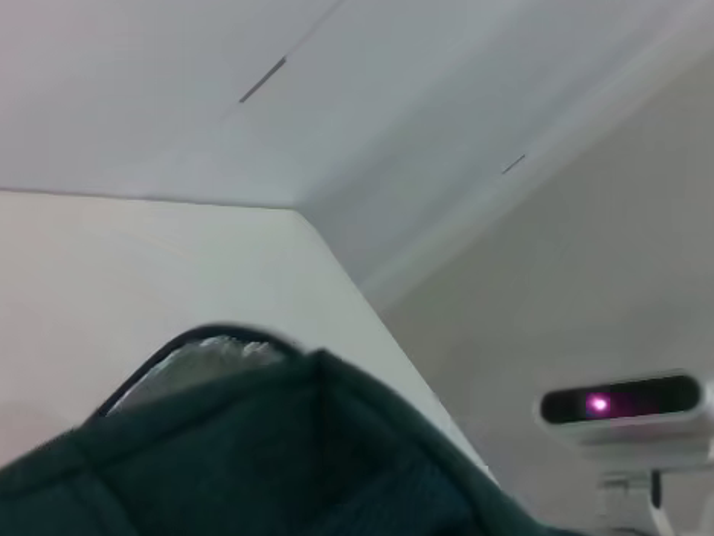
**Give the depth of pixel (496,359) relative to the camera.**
150.0 centimeters

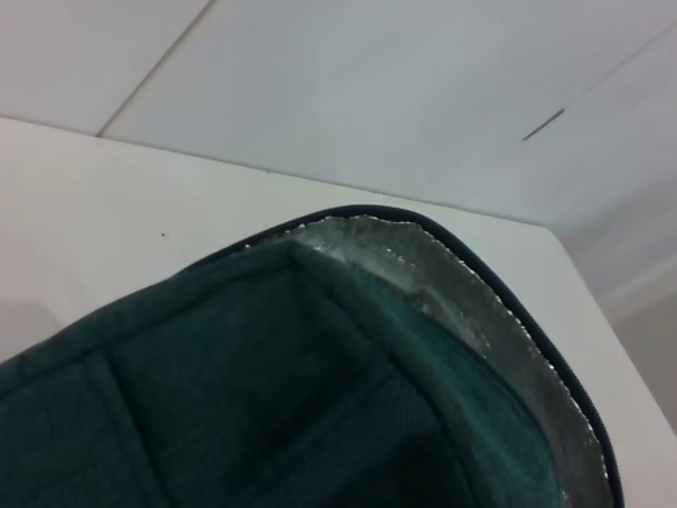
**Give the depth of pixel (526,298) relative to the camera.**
79.4 centimeters

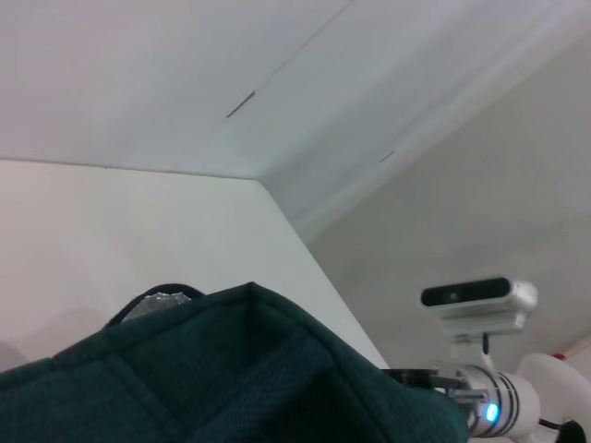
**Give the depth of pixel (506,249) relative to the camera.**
140.6 centimeters

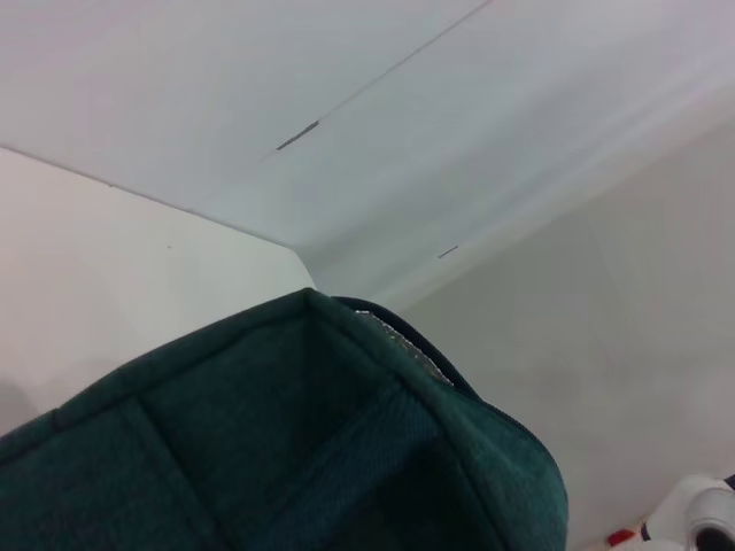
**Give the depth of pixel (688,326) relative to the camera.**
135.3 centimeters

